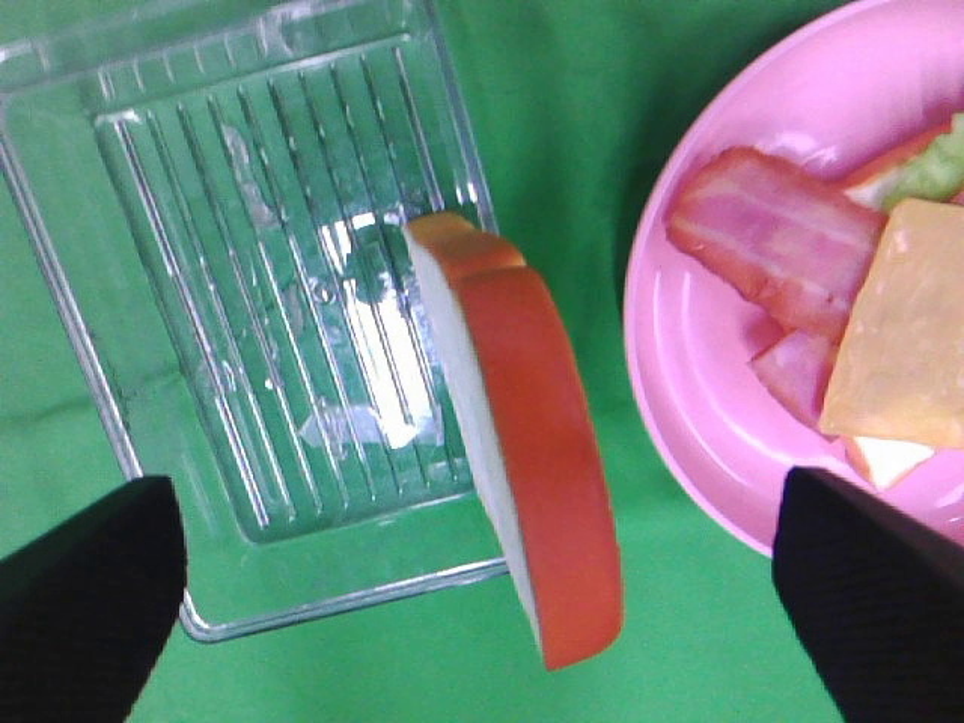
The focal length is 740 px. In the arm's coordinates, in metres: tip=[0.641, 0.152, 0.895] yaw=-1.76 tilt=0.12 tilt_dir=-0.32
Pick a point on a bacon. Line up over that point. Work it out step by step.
Bacon: pixel (764, 225)
Going straight down, the gripper lands at: (472, 435)
Error right in the image ≈ 0.098 m
Error up in the image ≈ 0.036 m
Image right, in the arm's axes = (cos(yaw), sin(yaw)) = (cos(-1.76), sin(-1.76)) = (-0.188, -0.982)
Image up, in the arm's axes = (-sin(yaw), cos(yaw)) = (0.982, -0.188)
Move = error right · image right + error up · image up = 0.098 · (-0.188, -0.982) + 0.036 · (0.982, -0.188) = (0.017, -0.103) m
Target = tip + move = (0.641, 0.152) + (0.017, -0.103) = (0.658, 0.049) m
Distance to move = √(0.017² + (-0.103)²) = 0.104 m
Lined up to begin with (within 0.02 m)? 0.104 ≥ 0.02, so no
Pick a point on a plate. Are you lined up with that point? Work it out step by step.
Plate: pixel (865, 76)
Going straight down, the gripper lands at: (472, 435)
Error right in the image ≈ 0.133 m
Error up in the image ≈ 0.086 m
Image right, in the arm's axes = (cos(yaw), sin(yaw)) = (cos(-1.76), sin(-1.76)) = (-0.188, -0.982)
Image up, in the arm's axes = (-sin(yaw), cos(yaw)) = (0.982, -0.188)
Move = error right · image right + error up · image up = 0.133 · (-0.188, -0.982) + 0.086 · (0.982, -0.188) = (0.059, -0.147) m
Target = tip + move = (0.641, 0.152) + (0.059, -0.147) = (0.700, 0.005) m
Distance to move = √(0.059² + (-0.147)²) = 0.158 m
Lined up (within 0.02 m)? 0.158 ≥ 0.02, so no
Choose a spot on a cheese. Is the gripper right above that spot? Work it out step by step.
Cheese: pixel (895, 387)
Going straight down, the gripper lands at: (472, 435)
Error right in the image ≈ 0.145 m
Error up in the image ≈ -0.016 m, ignoring height (the point only appears above the landing spot because of the viewpoint)
Image right, in the arm's axes = (cos(yaw), sin(yaw)) = (cos(-1.76), sin(-1.76)) = (-0.188, -0.982)
Image up, in the arm's axes = (-sin(yaw), cos(yaw)) = (0.982, -0.188)
Move = error right · image right + error up · image up = 0.145 · (-0.188, -0.982) + (-0.016) · (0.982, -0.188) = (-0.043, -0.139) m
Target = tip + move = (0.641, 0.152) + (-0.043, -0.139) = (0.598, 0.013) m
Distance to move = √((-0.043)² + (-0.139)²) = 0.145 m
Lined up (within 0.02 m)? 0.145 ≥ 0.02, so no
